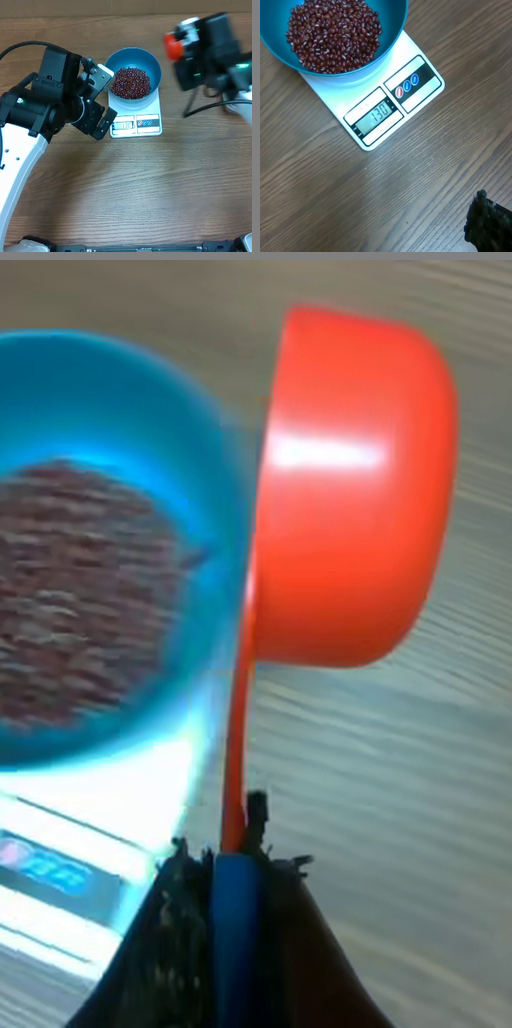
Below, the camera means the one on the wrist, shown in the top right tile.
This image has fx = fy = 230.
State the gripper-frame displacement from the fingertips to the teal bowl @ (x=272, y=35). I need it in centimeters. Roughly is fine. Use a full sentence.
To land the fingertips on the teal bowl @ (x=272, y=35), translate the gripper 11 cm left, 5 cm up and 21 cm forward.
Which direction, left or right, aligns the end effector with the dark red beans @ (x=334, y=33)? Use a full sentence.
In this image, the dark red beans @ (x=334, y=33) sits on the gripper's left.
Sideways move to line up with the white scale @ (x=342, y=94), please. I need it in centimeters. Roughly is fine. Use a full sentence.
For the fingers to line up with the white scale @ (x=342, y=94), the hand should shift 3 cm left.
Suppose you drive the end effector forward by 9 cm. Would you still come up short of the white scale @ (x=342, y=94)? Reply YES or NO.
YES.
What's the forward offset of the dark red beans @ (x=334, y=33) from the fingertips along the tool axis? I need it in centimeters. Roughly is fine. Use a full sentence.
In the pointing direction, the distance still to close between the jaws and the dark red beans @ (x=334, y=33) is 23 cm.
